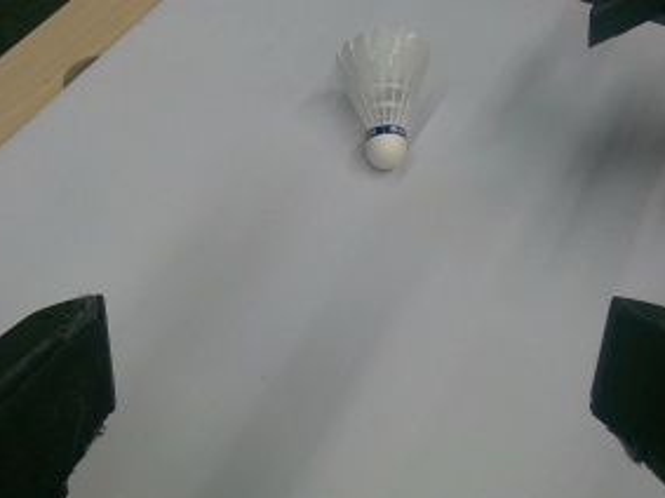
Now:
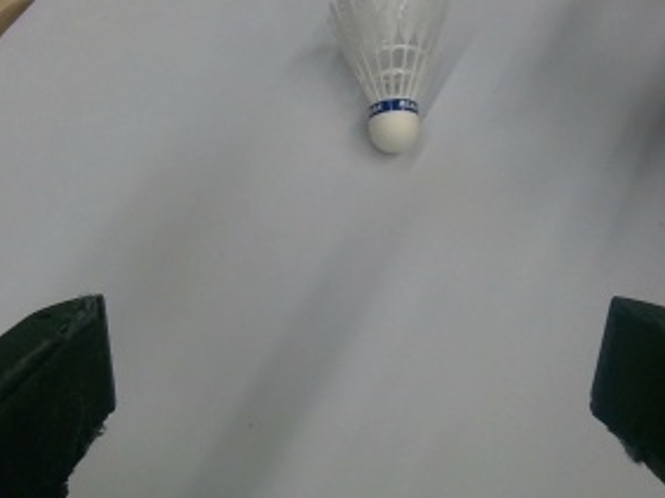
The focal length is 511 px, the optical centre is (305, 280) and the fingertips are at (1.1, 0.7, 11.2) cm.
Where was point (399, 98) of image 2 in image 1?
[390, 124]
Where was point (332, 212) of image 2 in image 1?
[335, 215]
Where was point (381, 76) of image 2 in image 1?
[376, 108]
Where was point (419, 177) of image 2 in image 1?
[410, 190]
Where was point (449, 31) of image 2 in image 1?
[432, 80]
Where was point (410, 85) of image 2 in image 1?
[398, 115]
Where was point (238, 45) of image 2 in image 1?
[261, 89]
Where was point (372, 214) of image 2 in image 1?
[368, 217]
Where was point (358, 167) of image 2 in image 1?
[357, 183]
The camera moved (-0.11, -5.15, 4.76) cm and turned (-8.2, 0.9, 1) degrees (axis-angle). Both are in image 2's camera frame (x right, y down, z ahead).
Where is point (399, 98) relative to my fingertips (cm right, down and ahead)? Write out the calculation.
Same point in image 1: (390, 124)
Lens distortion: small
With the camera's turn undone = (390, 124) rotated by (8.2, -0.9, -1) degrees = (383, 39)
Disparity in y = 39 - 98 = -59 px
Pixels from centre = 39 - 280 = -241 px
Depth = (focal length × move down - pixels from centre × move ahead) / disparity = (511 × (-5.15) - (-241) × 4.76) / (-59) = (-2631.65 - (-1147.16)) / (-59) = -1484.49 / (-59) = 25.2 cm
Right of the camera = (x - centre x) × depth / focal length = (399 - 305) × 25.2 / 511 = 4.6 cm
Down from the camera = (y - centre y) × depth / focal length = (98 - 280) × 25.2 / 511 = -9.0 cm
Offset = (right, down, depth) - fingertips = (4.6, -9.0, 25.2) - (1.1, 0.7, 11.2) = (3.5, -9.7, 14.0) cm
Would closing now pinch that exact spot? no
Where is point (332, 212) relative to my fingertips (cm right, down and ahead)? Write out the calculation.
Same point in image 1: (335, 215)
Lens distortion: small
With the camera's turn undone = (335, 215) rotated by (8.2, -0.9, -1) degrees = (326, 138)
Disparity in y = 138 - 212 = -74 px
Pixels from centre = 138 - 280 = -142 px
Depth = (focal length × move down - pixels from centre × move ahead) / disparity = (511 × (-5.15) - (-142) × 4.76) / (-74) = (-2631.65 - (-675.92)) / (-74) = -1955.73 / (-74) = 26.4 cm
Right of the camera = (x - centre x) × depth / focal length = (332 - 305) × 26.4 / 511 = 1.4 cm
Down from the camera = (y - centre y) × depth / focal length = (212 - 280) × 26.4 / 511 = -3.5 cm
Offset = (right, down, depth) - fingertips = (1.4, -3.5, 26.4) - (1.1, 0.7, 11.2) = (0.3, -4.2, 15.2) cm
Would closing now pinch that exact spot? no
